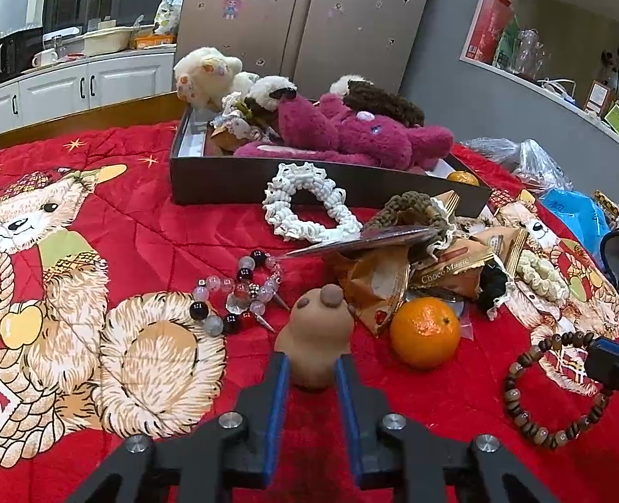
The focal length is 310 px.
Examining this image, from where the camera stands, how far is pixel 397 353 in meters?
0.148

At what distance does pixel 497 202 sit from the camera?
14.24 inches

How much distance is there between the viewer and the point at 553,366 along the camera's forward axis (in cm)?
16.5

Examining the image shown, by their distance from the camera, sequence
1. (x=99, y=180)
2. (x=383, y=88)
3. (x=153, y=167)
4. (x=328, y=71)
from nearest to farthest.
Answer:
(x=99, y=180) → (x=153, y=167) → (x=328, y=71) → (x=383, y=88)

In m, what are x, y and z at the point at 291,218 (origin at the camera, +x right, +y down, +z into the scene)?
(-0.012, -0.022, 0.209)

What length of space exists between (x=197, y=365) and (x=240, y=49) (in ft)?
3.649

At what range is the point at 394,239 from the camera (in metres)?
0.148

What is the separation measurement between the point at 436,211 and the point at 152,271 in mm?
188

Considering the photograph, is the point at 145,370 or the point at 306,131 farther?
the point at 306,131

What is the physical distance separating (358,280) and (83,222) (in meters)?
0.196

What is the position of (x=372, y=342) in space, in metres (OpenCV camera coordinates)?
(0.034, 0.049, 0.159)

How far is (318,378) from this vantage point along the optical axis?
0.120 metres

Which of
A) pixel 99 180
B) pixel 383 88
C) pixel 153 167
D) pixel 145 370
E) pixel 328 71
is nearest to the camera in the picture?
pixel 145 370

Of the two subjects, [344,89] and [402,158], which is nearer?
[402,158]

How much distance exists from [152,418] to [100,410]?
0.025 metres

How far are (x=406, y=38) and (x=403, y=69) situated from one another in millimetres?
145

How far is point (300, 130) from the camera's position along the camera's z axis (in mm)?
231

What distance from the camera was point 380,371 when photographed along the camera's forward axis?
146 mm

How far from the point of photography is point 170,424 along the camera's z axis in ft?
0.341

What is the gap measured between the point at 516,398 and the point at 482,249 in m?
0.094

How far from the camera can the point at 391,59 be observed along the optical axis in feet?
3.461

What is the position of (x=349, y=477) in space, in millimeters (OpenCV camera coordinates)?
(17, 92, 101)
